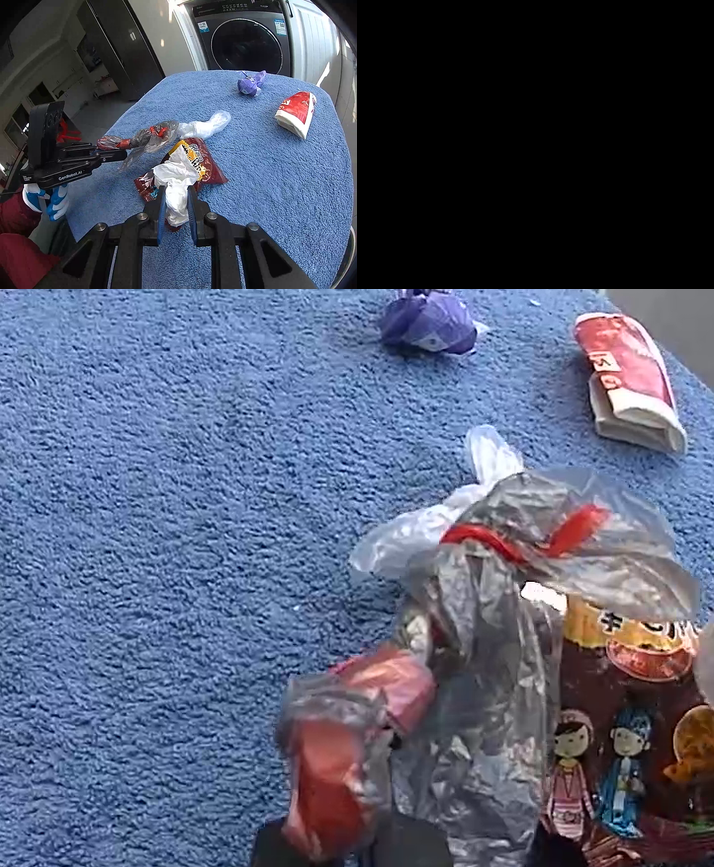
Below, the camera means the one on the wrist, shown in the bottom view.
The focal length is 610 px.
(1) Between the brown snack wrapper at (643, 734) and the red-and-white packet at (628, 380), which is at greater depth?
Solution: red-and-white packet
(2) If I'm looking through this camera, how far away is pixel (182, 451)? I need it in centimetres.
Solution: 25.0
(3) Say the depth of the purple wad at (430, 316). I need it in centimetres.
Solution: 30.8
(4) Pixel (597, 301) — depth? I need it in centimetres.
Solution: 47.3
